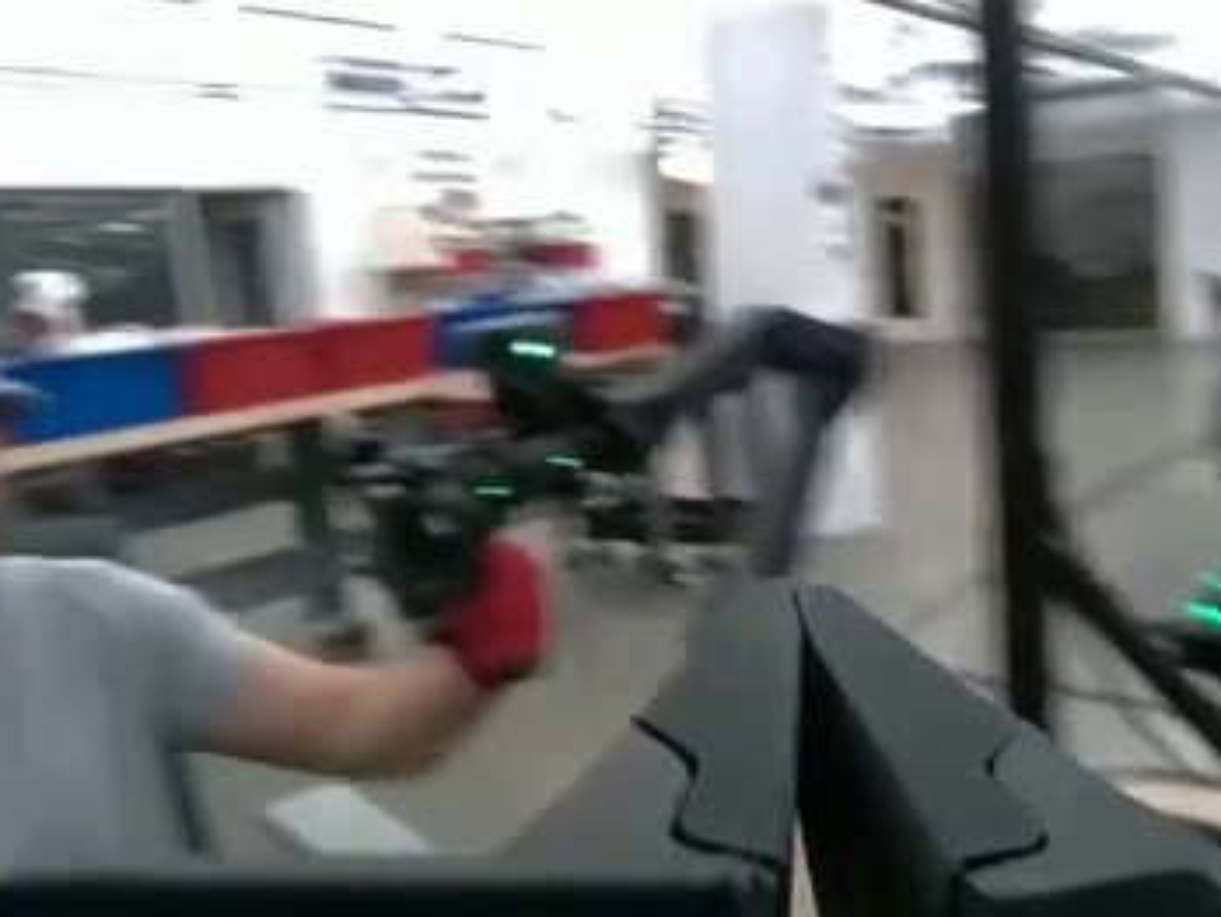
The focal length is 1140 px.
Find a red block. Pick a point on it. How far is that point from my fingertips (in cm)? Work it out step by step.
Where the fingertips would meet: pixel (795, 631), depth ≈ 10.9 cm
Red block: pixel (260, 365), depth ≈ 339.5 cm
Ahead = object depth - fingertip depth = 339.5 - 10.9 = 328.6 cm
Right of the fingertips ≈ -128.2 cm
Down from the fingertips ≈ -23.3 cm
Straight-line distance = √(ahead² + right² + down²) = √(328.6² + (-128.2)² + (-23.3)²) = 353.5 cm
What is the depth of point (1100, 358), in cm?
588.6
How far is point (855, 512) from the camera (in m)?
4.96
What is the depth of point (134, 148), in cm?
453.2
